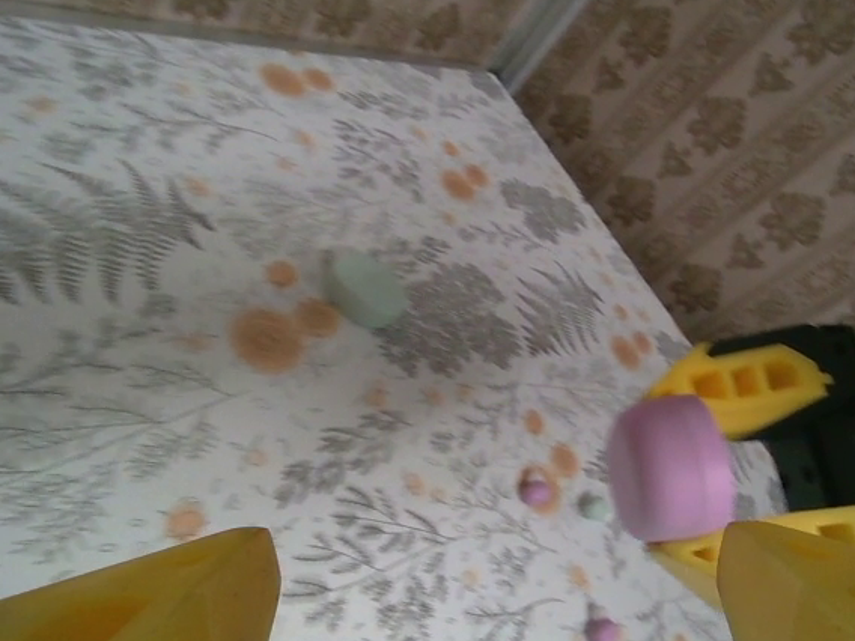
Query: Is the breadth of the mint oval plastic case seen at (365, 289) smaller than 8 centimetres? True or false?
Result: True.
